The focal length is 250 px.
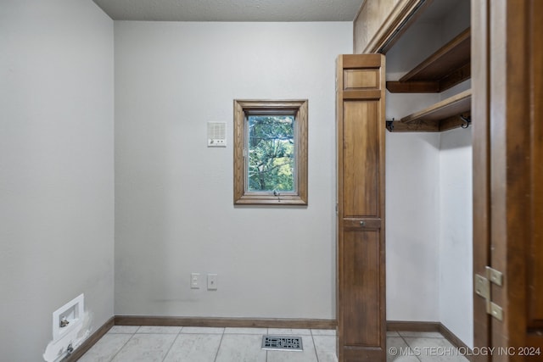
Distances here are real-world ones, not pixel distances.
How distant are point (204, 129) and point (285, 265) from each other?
4.64ft

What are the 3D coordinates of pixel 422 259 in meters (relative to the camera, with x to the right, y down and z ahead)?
(1.31, 0.69, 2.20)

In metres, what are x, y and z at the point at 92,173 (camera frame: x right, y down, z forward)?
(-1.42, -0.06, 2.02)

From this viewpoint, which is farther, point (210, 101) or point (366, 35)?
point (210, 101)

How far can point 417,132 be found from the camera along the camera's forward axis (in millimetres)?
2186

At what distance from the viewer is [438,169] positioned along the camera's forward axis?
2193mm

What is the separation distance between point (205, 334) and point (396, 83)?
2689 millimetres

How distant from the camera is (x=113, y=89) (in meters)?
2.26

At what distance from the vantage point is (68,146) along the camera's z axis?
1785 millimetres

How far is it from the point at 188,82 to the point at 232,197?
1.10 m

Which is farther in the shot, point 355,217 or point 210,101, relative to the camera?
point 210,101

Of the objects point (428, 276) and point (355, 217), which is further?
point (428, 276)

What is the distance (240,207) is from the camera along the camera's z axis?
7.47 feet

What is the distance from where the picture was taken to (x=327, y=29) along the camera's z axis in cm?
223

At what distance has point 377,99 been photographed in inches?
70.7

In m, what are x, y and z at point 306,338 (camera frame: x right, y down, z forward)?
(0.29, 1.30, 2.08)

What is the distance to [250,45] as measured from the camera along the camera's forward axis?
7.39 feet

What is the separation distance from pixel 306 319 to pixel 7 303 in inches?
79.4

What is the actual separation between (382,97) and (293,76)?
0.81 meters

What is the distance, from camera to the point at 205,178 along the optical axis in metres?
2.27

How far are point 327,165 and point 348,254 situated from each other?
798 mm
